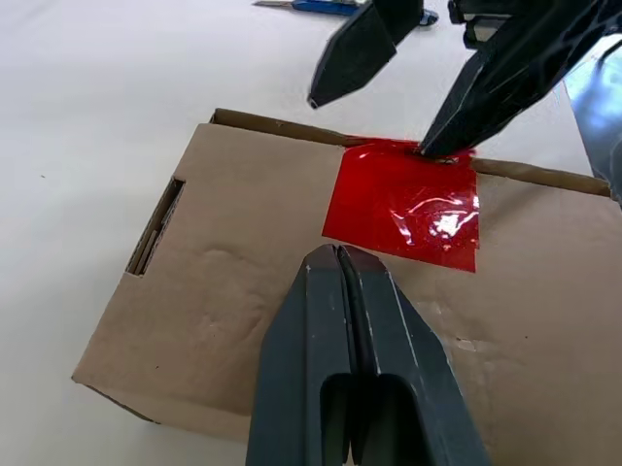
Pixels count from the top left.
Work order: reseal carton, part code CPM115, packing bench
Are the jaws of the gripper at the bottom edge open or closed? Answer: closed
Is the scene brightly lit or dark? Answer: brightly lit
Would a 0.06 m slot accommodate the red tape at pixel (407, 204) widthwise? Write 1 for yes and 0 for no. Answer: 1
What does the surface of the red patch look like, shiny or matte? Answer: shiny, with bright reflections
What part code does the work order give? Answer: CPM115
